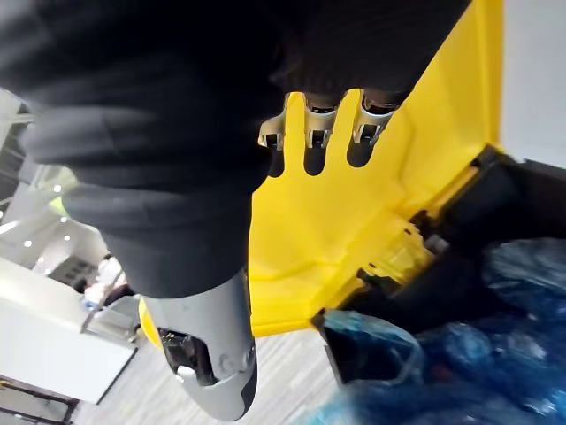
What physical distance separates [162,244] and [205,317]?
0.023 metres

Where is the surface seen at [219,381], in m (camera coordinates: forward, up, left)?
(0.077, -0.046, 0.016)

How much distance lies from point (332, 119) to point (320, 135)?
17mm

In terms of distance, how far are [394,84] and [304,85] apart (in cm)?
2.6

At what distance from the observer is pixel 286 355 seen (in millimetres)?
1005

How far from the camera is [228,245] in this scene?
0.198 ft

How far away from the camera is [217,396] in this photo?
80 millimetres

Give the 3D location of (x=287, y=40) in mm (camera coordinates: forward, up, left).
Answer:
(50, 34, -2)

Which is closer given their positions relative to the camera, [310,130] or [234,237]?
[234,237]

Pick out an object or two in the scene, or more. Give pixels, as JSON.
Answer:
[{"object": "bag", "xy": [478, 355]}, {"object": "lid", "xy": [354, 230]}]

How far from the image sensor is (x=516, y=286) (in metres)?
0.383

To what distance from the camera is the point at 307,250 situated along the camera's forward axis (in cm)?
37.4

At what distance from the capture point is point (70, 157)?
0.047 m

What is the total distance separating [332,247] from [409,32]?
13.84 inches

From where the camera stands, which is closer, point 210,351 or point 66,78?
point 66,78

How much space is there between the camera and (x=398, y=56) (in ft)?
0.206

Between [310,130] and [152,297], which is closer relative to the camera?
[152,297]

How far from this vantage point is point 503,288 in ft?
1.312
